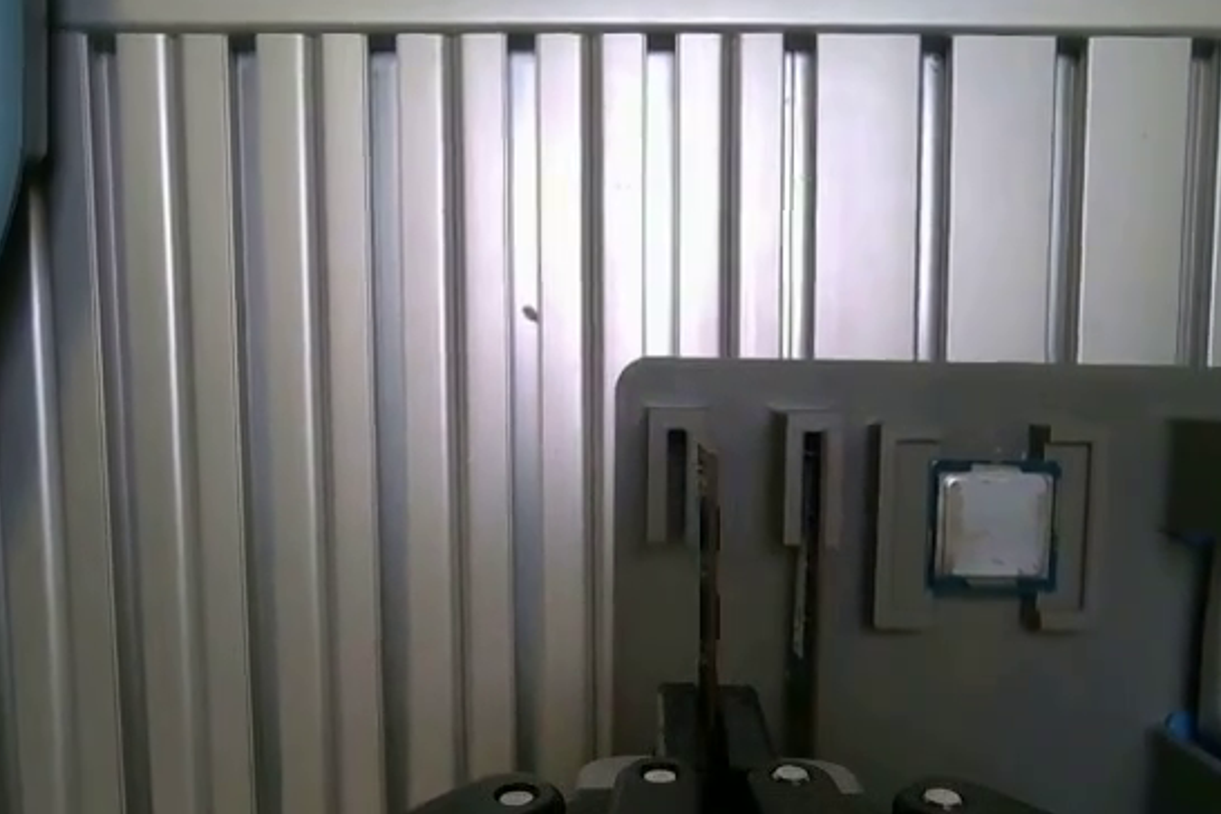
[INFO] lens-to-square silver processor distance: 241 mm
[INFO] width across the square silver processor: 33 mm
